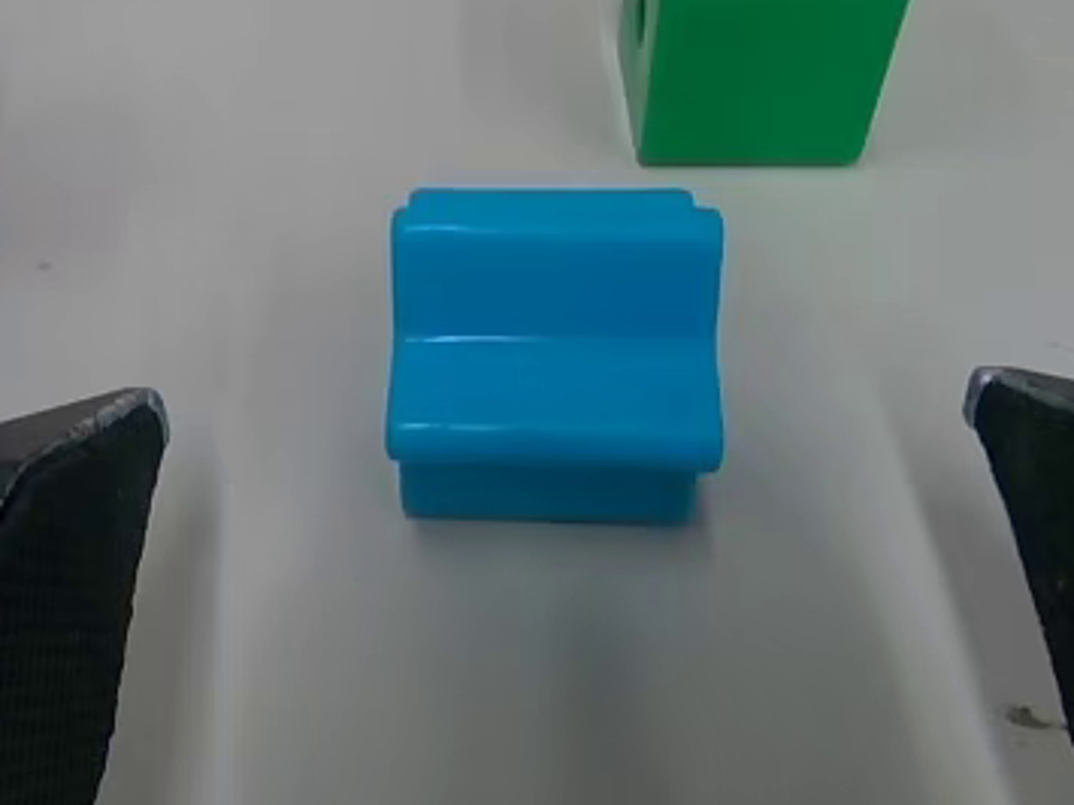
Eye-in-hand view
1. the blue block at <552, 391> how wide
Around 3.1 cm, I'd say.
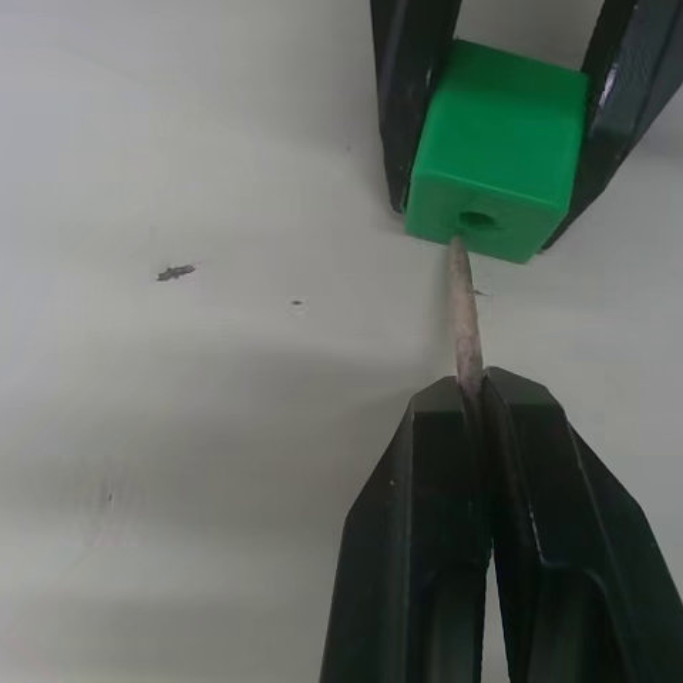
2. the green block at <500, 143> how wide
Around 2.8 cm, I'd say.
